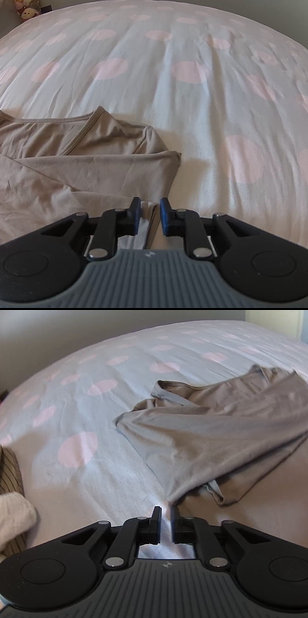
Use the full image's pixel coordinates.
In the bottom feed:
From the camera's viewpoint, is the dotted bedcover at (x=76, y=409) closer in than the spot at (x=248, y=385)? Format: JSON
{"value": false}

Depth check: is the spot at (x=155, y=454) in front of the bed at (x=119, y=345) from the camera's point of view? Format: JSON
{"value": true}

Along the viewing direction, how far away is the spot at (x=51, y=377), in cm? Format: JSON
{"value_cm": 52.6}

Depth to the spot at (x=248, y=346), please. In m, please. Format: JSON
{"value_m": 0.423}

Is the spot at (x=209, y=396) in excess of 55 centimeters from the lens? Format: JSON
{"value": false}

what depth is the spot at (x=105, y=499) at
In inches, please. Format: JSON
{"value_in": 7.4}

